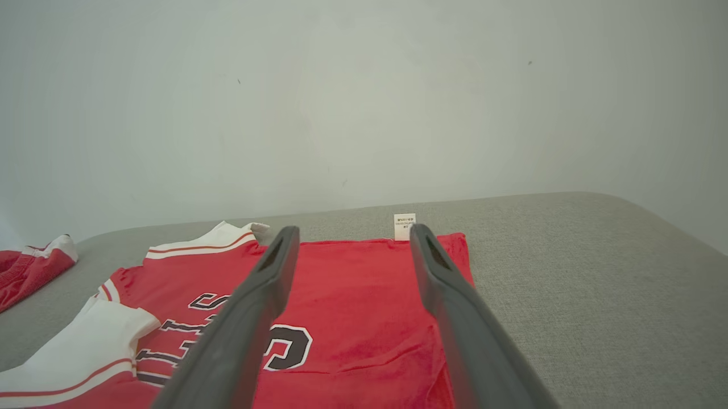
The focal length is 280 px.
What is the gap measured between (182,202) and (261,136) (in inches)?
11.69

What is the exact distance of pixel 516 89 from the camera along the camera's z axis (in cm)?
51.2

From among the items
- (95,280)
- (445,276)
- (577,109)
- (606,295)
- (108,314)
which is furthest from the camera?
(577,109)

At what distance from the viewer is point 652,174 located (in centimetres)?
53.4

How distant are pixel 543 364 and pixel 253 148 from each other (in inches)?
25.10

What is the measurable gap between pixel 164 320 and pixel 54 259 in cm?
30.4

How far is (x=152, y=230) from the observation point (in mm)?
529

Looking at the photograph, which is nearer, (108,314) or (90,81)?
(108,314)

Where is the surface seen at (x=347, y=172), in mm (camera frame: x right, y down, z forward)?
(-37, -118, 623)

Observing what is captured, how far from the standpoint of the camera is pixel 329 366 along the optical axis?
0.212 m

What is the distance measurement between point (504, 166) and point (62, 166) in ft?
3.678

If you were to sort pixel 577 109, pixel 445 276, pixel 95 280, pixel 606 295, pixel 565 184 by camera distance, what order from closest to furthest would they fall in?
pixel 445 276 < pixel 606 295 < pixel 95 280 < pixel 577 109 < pixel 565 184

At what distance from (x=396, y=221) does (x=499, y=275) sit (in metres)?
0.124

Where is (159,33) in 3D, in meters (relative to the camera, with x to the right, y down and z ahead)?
(-0.423, -0.398, 0.554)

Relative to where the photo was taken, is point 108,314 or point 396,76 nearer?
point 108,314

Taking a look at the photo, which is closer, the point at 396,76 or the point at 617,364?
the point at 617,364

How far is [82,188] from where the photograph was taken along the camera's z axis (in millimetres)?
740

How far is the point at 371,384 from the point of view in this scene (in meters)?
0.191

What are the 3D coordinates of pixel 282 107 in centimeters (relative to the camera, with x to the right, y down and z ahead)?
(-17.1, -24.8, 58.2)

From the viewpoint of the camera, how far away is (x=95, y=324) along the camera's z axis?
275 mm

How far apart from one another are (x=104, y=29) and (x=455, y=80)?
74.7 cm

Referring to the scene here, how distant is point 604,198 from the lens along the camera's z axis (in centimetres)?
42.7

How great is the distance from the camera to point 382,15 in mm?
495
